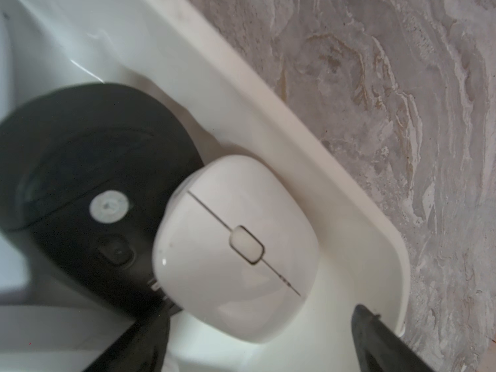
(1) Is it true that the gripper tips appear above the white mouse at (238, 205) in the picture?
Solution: no
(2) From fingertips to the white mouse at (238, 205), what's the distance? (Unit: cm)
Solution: 5 cm
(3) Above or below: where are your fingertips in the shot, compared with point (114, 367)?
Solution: above
